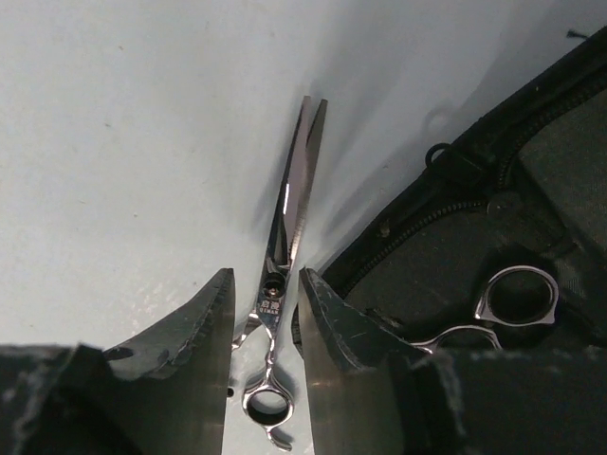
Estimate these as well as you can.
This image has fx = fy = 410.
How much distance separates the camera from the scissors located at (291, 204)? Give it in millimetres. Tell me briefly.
About 154 mm from the camera.
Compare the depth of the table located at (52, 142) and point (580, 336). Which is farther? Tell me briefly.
Farther: point (580, 336)
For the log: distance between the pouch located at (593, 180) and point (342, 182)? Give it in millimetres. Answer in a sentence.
It comes to 84 mm.
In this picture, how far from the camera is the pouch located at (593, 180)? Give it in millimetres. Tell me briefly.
Roughly 147 mm.
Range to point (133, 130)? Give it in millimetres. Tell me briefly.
Roughly 144 mm.
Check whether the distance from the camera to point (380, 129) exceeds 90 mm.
yes
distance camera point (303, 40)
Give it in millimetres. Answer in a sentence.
I'd estimate 131 mm.
